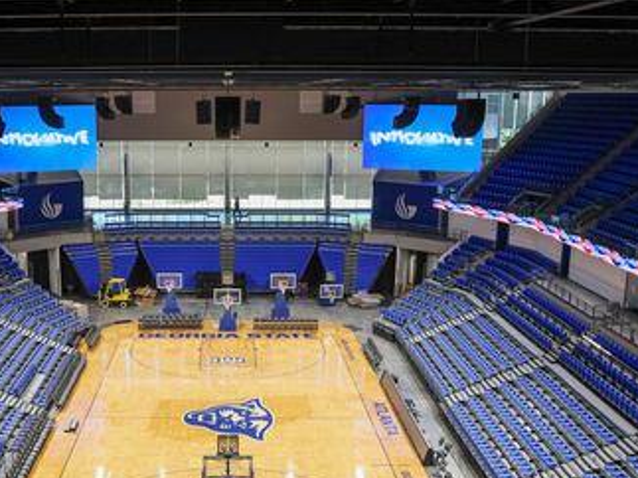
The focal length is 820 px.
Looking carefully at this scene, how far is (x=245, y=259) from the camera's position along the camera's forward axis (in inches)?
1532

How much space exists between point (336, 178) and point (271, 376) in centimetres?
1569

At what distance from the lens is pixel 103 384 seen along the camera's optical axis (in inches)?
1083

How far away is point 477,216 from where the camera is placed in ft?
116

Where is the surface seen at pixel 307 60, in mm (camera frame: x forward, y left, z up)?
(9597, 152, 2036)

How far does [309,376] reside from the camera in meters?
29.0

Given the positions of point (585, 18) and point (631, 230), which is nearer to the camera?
point (585, 18)

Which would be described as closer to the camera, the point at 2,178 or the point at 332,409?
the point at 332,409

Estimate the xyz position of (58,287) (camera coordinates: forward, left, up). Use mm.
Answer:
(37113, 12089, -2225)

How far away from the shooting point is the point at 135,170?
40.6 metres

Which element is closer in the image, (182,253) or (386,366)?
(386,366)

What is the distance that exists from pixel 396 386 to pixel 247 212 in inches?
636

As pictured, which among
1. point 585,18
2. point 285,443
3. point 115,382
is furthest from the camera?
point 115,382

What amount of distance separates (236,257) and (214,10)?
29.9 metres

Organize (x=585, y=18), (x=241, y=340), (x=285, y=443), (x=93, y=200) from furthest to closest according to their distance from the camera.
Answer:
(x=93, y=200)
(x=241, y=340)
(x=285, y=443)
(x=585, y=18)

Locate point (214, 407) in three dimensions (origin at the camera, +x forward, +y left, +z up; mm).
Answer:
(25561, 3286, -5320)

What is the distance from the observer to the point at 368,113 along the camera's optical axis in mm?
35899

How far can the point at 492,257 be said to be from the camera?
3500cm

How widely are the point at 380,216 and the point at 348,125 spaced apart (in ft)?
14.8

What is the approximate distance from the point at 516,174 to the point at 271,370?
14.1 meters

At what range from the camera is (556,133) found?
122ft

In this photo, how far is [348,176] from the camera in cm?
4221

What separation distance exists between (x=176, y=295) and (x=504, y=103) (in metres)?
18.6
